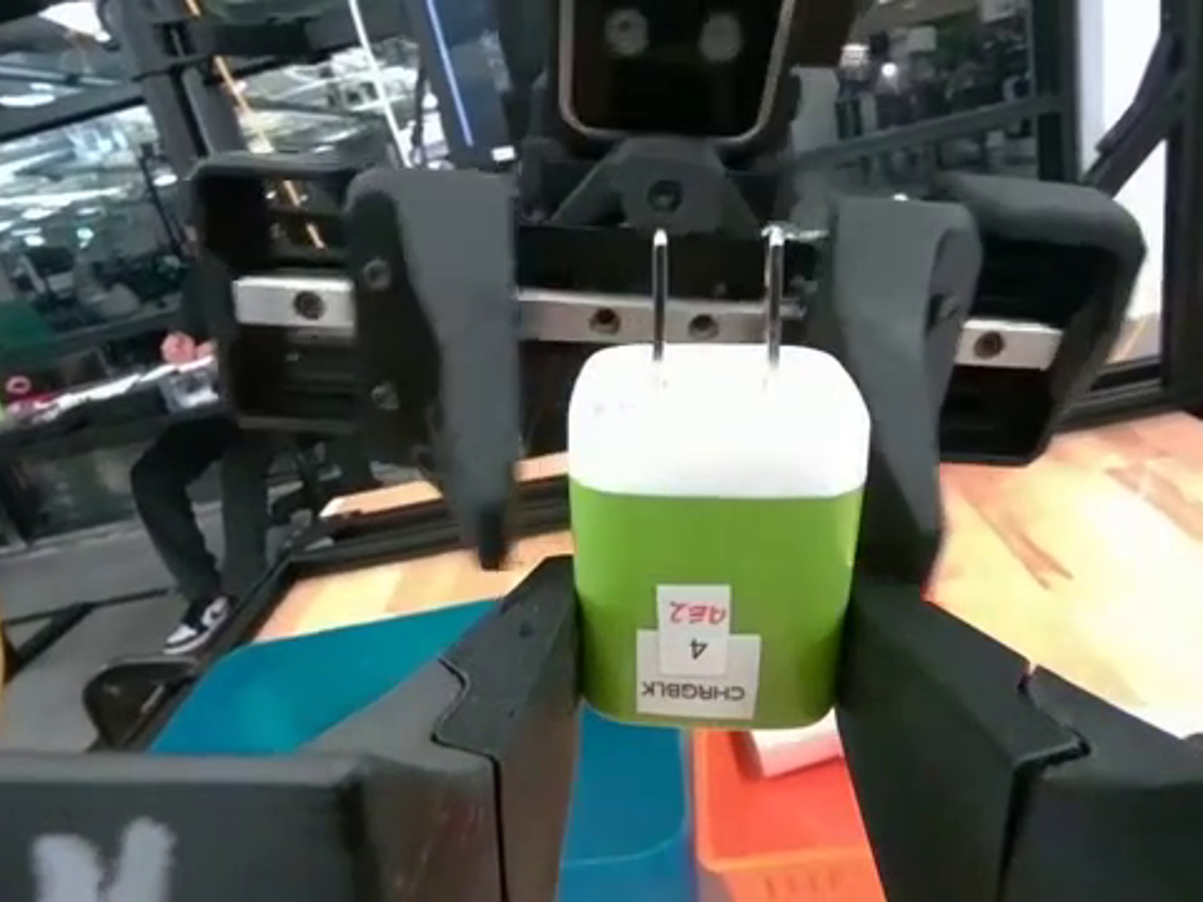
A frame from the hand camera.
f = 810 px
The camera sees the green charger cube at a depth of 8.8 cm.
The green charger cube measures 3.1 cm across.
The true length of the green charger cube, not its pixel size, is 4.5 cm.
